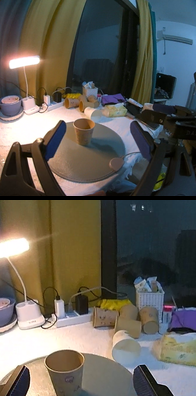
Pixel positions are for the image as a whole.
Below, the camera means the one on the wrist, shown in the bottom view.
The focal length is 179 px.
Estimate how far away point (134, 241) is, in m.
0.668
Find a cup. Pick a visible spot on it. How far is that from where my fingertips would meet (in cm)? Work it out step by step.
Where the fingertips would meet: pixel (82, 367), depth: about 12.9 cm
Cup: pixel (65, 376), depth: about 29.5 cm
Forward = object depth - fingertip depth = 29.5 - 12.9 = 16.6 cm
Right of the fingertips: about -2.8 cm
Down from the fingertips: about 6.4 cm
Distance = sqrt(forward^2 + right^2 + down^2) = sqrt(16.6^2 + (-2.8)^2 + 6.4^2) = 18.0 cm
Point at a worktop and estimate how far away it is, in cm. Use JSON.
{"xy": [2, 344], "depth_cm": 52.9}
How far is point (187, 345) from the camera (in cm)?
37.3
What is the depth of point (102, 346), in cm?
50.9
